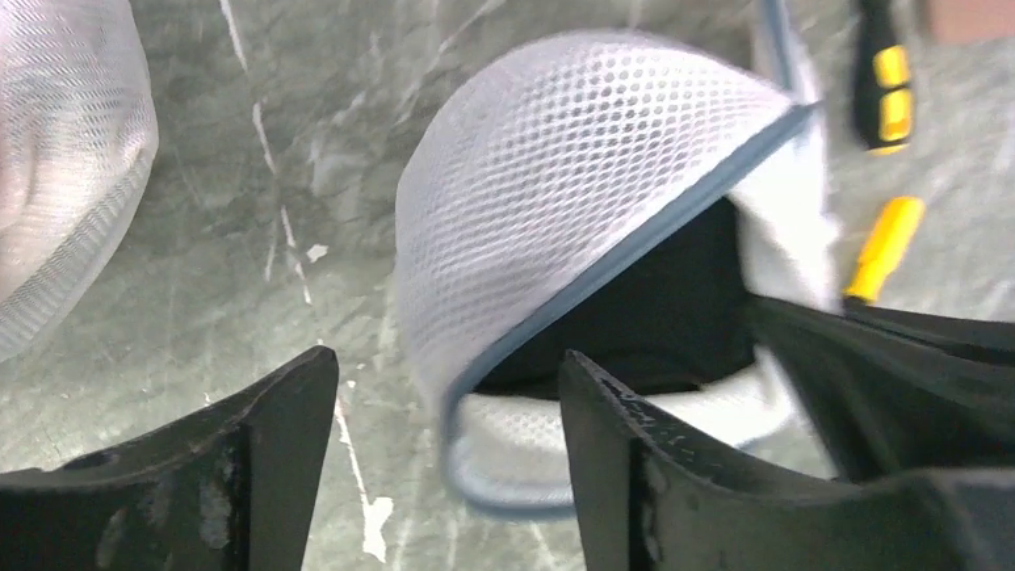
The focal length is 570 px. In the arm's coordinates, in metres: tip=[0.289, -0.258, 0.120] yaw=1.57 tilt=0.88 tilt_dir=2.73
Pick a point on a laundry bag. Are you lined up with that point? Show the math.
Laundry bag: at (36, 125)
Where the gripper would land if lowered vertically: (423, 346)
Gap right in the picture ≈ -0.090 m
Gap up in the picture ≈ 0.055 m
Picture right, in the arm's axes = (cos(yaw), sin(yaw)) = (cos(1.57), sin(1.57)) = (0.001, 1.000)
Picture up, in the arm's axes = (-sin(yaw), cos(yaw)) = (-1.000, 0.001)
Move = gap right × picture right + gap up × picture up = -0.090 × (0.001, 1.000) + 0.055 × (-1.000, 0.001) = (-0.055, -0.090) m
Goal = tip + move = (0.289, -0.258) + (-0.055, -0.090) = (0.234, -0.348) m
Length of the move = √((-0.055)² + (-0.090)²) = 0.105 m
Lined up (within 0.02 m)? 0.105 ≥ 0.02, so no
